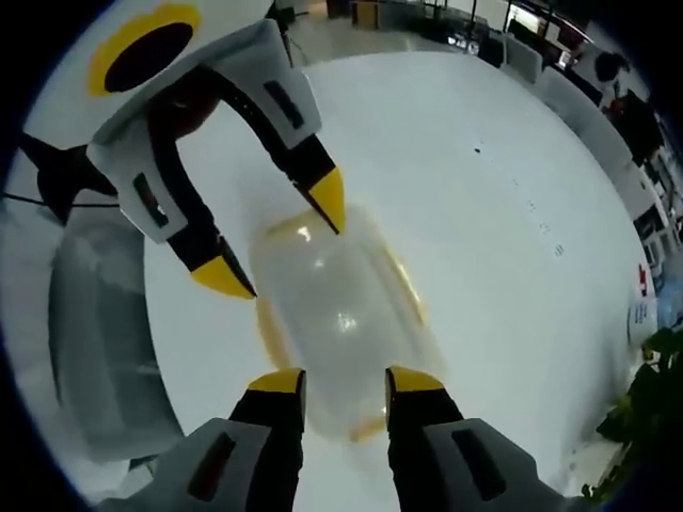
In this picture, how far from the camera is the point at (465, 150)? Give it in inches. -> Roughly 11.5 inches.
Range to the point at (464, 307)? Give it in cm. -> Approximately 21.6 centimeters.
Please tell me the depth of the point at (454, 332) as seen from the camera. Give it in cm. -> It's 20.8 centimeters away.
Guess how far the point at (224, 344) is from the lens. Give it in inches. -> 8.7 inches.
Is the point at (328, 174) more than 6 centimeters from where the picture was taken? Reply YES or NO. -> YES
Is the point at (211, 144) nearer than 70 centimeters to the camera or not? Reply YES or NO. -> YES
